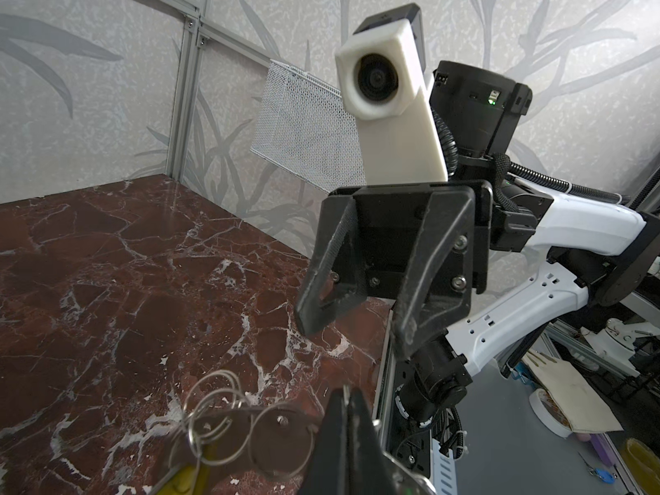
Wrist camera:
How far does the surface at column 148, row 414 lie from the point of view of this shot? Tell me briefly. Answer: 0.344 metres.
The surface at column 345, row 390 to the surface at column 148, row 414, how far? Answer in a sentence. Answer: My estimate is 0.364 metres.
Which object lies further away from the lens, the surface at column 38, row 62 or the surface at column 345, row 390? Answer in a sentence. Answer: The surface at column 38, row 62 is further.
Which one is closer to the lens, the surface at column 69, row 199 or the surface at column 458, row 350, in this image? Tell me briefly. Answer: the surface at column 458, row 350
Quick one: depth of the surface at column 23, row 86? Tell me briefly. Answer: Roughly 0.485 metres from the viewpoint.
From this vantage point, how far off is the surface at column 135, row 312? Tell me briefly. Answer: 0.439 metres from the camera.
